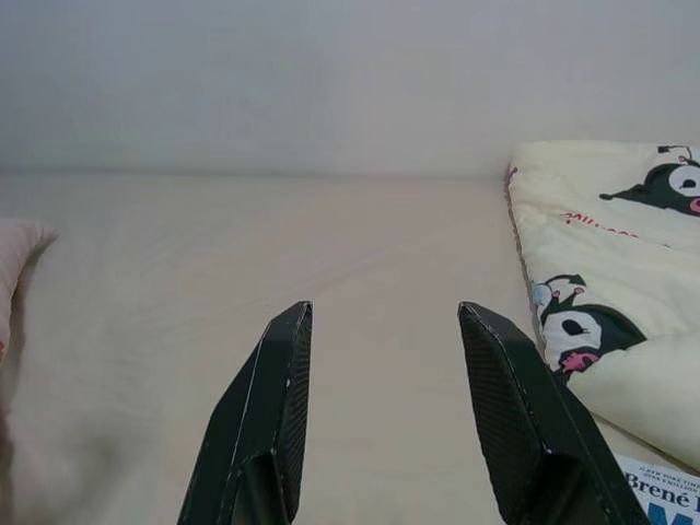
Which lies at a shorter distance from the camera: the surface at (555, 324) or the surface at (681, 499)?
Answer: The surface at (681, 499).
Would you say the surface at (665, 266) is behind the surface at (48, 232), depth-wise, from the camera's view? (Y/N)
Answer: N.
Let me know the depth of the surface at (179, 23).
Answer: 82.1 centimetres.
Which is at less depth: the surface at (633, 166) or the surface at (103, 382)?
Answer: The surface at (103, 382).
